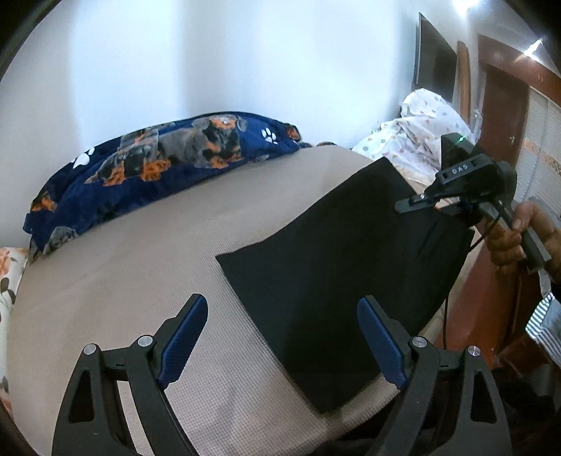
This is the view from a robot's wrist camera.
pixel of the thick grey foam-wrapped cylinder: Not in view.
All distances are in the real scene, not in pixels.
pixel <244, 190> → pixel <226, 216> length: 105 millimeters.
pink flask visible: NO.
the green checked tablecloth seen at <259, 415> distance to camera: Green checked tablecloth not visible.
